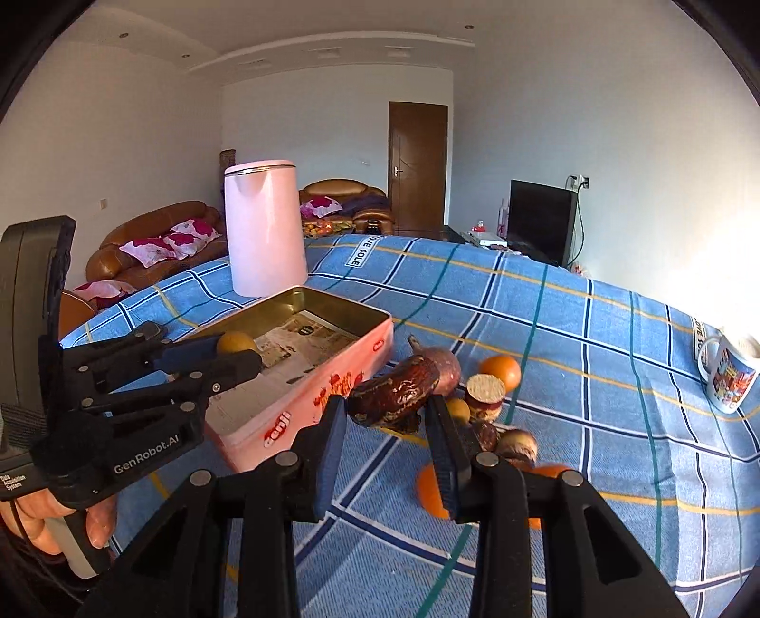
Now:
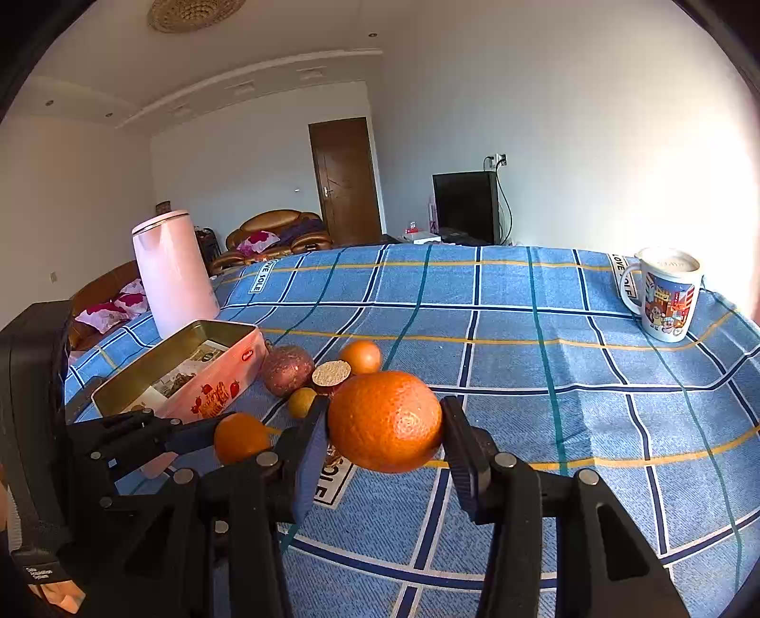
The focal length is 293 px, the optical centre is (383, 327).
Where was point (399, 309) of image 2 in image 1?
[517, 324]
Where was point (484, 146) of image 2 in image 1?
[568, 164]
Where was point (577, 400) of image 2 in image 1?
[668, 450]
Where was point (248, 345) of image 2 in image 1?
[381, 335]
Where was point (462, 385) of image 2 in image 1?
[586, 418]
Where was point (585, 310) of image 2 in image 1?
[668, 366]
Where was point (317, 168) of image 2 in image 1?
[390, 146]
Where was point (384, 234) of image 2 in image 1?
[445, 225]
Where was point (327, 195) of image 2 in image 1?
[397, 175]
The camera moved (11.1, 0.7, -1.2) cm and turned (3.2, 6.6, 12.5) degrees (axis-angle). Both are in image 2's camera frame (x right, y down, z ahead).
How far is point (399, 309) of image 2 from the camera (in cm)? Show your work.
Match in image 1: (517, 324)
Lens distortion: too large to triangulate
Estimated depth ≈ 39.0 cm
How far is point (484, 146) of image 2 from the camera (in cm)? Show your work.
Match in image 1: (568, 164)
Lens distortion: too large to triangulate
Estimated depth ≈ 153.7 cm
